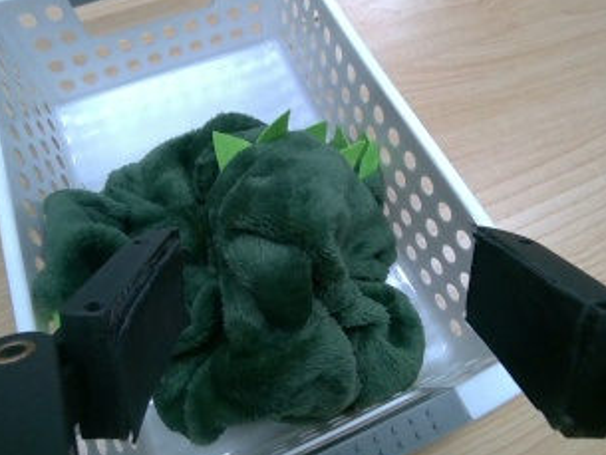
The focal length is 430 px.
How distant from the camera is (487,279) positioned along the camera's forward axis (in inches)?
3.76

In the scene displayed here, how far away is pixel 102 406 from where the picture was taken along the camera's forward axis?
0.066 meters

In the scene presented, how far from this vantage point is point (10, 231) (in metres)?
0.156

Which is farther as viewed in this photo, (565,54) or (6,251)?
(565,54)

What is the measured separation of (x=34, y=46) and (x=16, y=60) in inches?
0.49

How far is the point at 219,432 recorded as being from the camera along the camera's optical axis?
5.69 inches

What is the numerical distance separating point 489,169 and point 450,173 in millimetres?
108

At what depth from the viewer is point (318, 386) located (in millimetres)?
139

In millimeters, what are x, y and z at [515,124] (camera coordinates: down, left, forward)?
(-66, -136, 284)

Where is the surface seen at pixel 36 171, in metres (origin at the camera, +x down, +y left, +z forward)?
(-0.027, 0.127, 0.199)

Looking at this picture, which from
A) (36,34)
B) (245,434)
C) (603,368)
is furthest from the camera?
(36,34)

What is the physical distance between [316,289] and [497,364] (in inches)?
2.57

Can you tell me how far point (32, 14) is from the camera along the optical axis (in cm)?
22.0

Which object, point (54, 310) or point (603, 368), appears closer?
point (603, 368)

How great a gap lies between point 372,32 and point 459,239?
0.195 m

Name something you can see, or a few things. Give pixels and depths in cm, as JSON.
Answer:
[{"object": "dark green plush toy", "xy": [279, 281], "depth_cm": 13.3}]

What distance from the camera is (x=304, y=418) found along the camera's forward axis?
5.98 inches

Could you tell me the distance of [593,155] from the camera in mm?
276
